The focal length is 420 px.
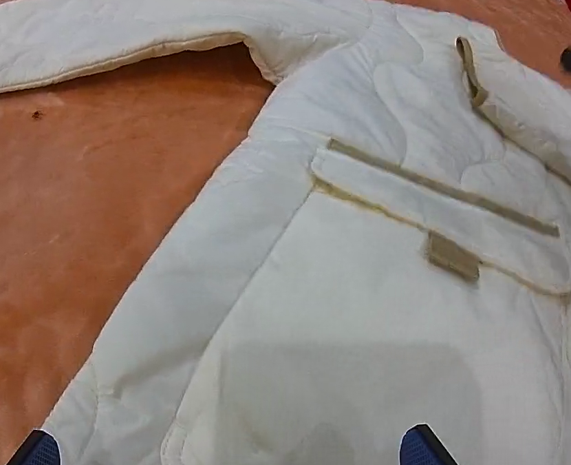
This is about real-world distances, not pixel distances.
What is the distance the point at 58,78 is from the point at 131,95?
5.7cm

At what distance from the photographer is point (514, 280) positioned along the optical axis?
0.621 feet

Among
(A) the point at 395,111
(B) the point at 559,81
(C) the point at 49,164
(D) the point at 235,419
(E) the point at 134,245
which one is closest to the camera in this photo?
(D) the point at 235,419

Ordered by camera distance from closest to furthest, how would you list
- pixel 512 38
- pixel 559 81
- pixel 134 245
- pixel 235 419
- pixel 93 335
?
pixel 235 419 → pixel 93 335 → pixel 134 245 → pixel 559 81 → pixel 512 38

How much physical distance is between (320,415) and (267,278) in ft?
0.184

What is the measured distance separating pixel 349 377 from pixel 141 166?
0.526 feet

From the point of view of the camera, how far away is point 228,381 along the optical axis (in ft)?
0.448

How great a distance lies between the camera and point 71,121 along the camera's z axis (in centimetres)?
24.7

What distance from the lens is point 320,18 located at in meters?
0.322

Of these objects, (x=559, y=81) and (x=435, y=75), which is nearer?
(x=435, y=75)

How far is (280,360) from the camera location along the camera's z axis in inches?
5.68

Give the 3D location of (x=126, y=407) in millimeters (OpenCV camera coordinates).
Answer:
(-52, 57, 125)

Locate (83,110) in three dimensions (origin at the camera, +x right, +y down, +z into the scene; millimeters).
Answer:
(-130, -87, 255)

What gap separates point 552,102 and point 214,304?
391 millimetres

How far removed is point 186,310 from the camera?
0.492 ft

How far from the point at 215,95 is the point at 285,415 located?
22.0 centimetres

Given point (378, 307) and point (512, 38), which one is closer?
point (378, 307)

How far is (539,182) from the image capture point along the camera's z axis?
0.260 metres

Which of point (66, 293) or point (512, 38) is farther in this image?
point (512, 38)

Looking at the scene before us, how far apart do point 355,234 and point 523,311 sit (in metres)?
0.089

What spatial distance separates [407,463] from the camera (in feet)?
0.325

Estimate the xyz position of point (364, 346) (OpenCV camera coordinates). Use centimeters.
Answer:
(3.0, 4.1, 15.3)

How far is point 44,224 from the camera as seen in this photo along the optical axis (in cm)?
19.4
